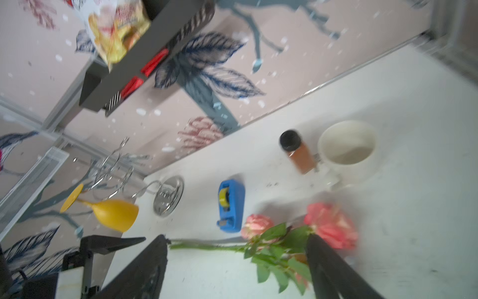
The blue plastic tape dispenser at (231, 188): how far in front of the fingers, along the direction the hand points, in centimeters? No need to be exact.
28

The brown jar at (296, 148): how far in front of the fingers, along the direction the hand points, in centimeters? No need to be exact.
23

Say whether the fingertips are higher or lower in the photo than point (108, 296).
higher

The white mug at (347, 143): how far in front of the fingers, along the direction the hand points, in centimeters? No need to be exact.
22

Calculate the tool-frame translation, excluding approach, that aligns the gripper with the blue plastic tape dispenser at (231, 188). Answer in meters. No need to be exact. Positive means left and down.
+0.02, +0.19

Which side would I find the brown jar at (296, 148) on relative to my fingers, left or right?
right

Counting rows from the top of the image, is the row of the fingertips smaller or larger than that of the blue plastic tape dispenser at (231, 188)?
larger

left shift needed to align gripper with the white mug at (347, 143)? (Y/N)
N

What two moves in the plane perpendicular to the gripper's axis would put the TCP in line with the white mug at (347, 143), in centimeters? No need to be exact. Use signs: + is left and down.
-20, +5

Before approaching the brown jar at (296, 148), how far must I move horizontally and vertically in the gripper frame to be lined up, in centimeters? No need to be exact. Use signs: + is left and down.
-11, +6

